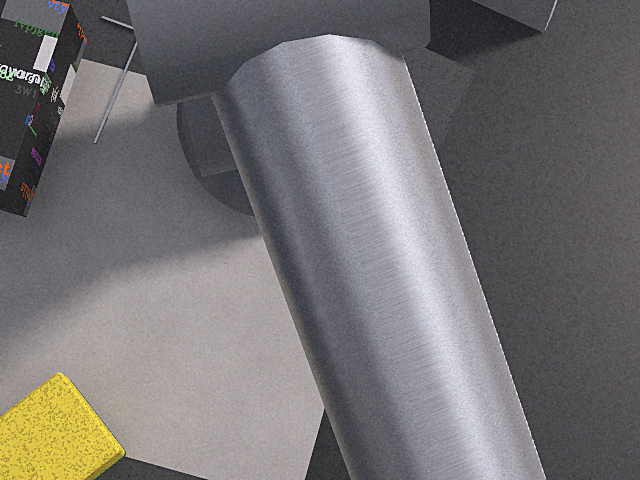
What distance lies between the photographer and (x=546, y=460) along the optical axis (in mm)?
1695

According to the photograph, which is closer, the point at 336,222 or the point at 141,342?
the point at 336,222

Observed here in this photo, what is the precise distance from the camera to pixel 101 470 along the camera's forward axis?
108.0 cm

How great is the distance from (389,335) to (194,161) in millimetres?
484

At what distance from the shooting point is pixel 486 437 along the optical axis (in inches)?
25.88

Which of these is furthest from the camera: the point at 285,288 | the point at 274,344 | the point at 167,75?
the point at 274,344

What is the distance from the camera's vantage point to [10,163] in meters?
1.062

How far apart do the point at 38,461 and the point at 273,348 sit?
0.170 m

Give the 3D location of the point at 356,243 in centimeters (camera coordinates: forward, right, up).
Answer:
(63.4, 1.4, -0.1)

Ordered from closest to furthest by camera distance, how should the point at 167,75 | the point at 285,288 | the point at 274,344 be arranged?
1. the point at 167,75
2. the point at 285,288
3. the point at 274,344

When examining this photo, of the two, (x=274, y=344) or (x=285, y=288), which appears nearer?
(x=285, y=288)

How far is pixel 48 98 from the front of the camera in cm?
109.9

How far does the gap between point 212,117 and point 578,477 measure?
32.69 inches

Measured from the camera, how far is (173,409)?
1.106 meters

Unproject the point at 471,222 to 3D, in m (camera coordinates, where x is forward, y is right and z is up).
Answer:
(1.745, 0.157, 0.018)

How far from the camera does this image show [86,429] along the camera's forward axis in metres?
1.067

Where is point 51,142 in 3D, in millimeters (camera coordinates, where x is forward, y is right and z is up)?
(1140, -182, 66)

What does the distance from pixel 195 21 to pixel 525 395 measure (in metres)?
1.156

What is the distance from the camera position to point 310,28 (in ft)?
2.019

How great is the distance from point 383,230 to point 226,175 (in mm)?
477

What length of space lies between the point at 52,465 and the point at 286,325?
0.178 meters

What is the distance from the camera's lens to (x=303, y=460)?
1098 millimetres
